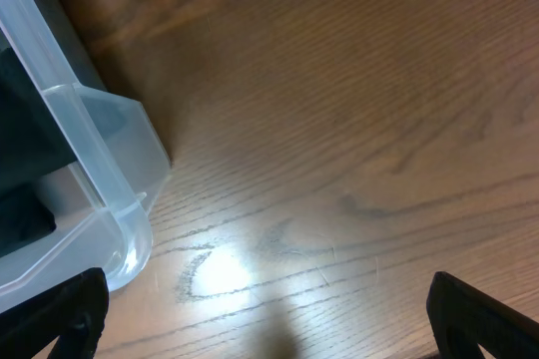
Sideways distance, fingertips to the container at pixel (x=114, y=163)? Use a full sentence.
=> The side offset from the fingertips to the container works out to 6.7 cm to the left.
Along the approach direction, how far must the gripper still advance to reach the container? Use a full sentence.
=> Along the tool axis, the container sits beyond the tool tip by 5.9 cm.
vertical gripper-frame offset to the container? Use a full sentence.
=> The tool-frame vertical offset from the gripper line to the container comes out to 1.8 cm up.
